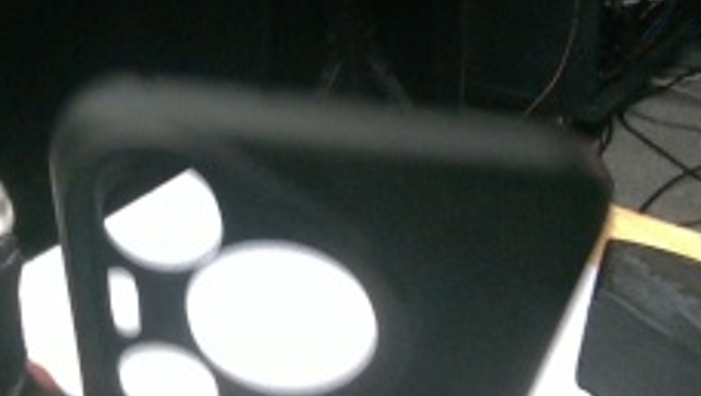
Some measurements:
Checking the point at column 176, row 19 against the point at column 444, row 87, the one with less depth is the point at column 176, row 19.
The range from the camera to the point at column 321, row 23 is 1.63 metres.
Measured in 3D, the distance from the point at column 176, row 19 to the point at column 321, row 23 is 0.45 metres.
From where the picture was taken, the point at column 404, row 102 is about 1.68 metres away.
